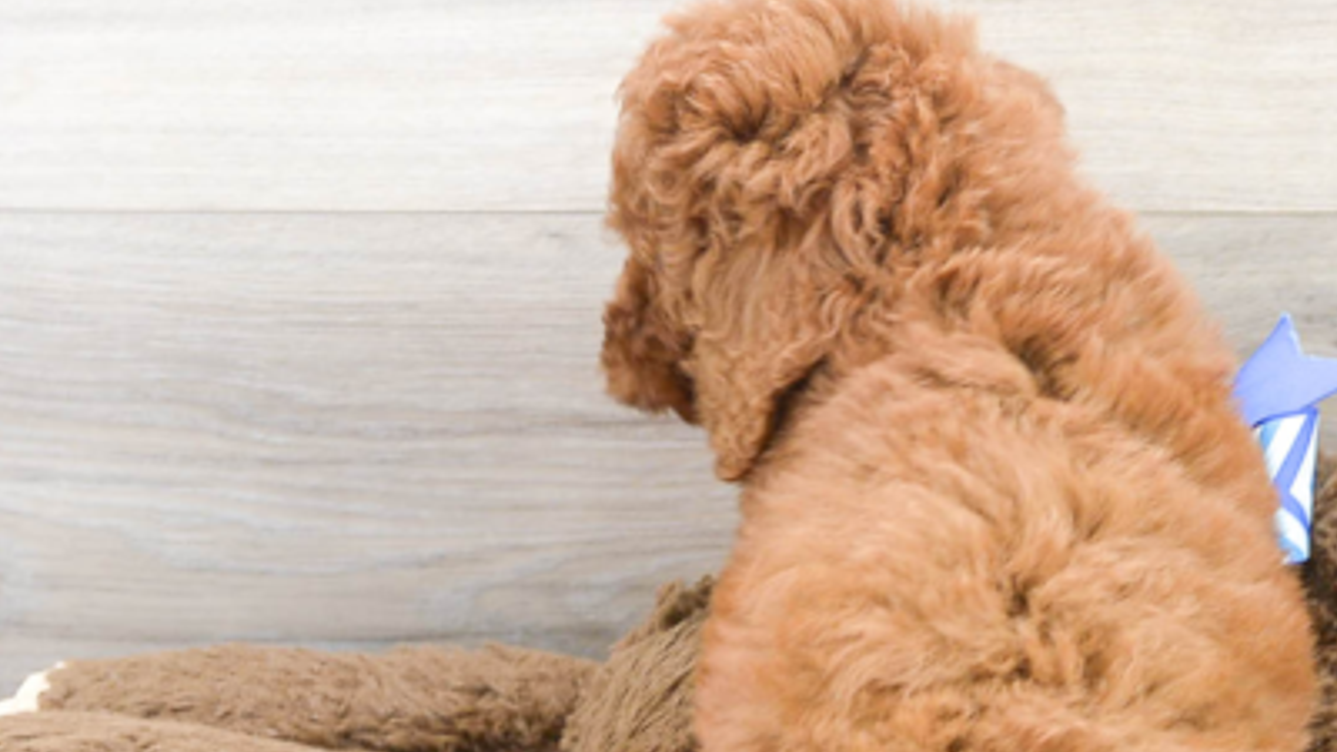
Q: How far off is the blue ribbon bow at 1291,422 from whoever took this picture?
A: 74.7 centimeters, roughly.
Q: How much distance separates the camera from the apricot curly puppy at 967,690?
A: Estimated at 64.0 centimeters.
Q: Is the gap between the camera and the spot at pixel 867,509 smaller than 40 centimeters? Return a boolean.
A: false
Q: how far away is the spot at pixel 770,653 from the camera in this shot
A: The depth is 66.0 centimeters.
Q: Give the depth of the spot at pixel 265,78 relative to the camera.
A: It's about 85.5 centimeters away.
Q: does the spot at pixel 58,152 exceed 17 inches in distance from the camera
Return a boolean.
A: true
